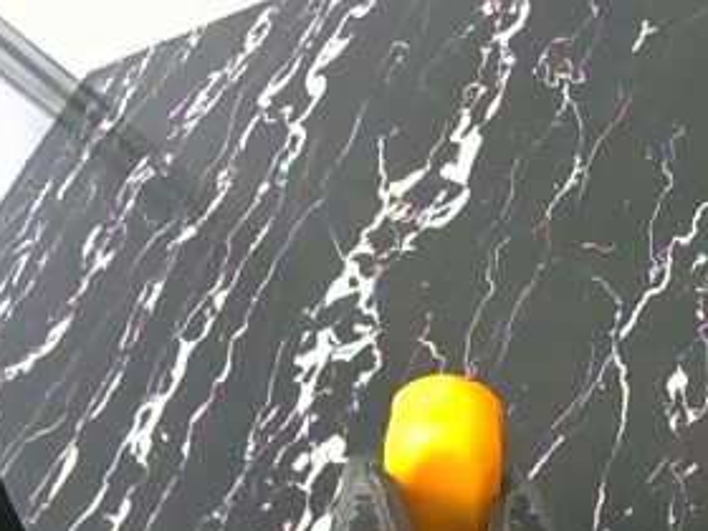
- measured depth of point [112, 426]: 47.2 cm
- farther of the orange stick at [443, 426] and point [633, 519]: point [633, 519]
- point [307, 355] distance to camera: 39.7 cm
- range to point [610, 443]: 26.6 cm
- point [231, 145] camera distance: 57.8 cm
- point [51, 340] distance from lens: 58.5 cm
- depth at point [542, 469]: 27.8 cm
- line length point [633, 519] to the orange stick at [443, 426]: 14.5 cm
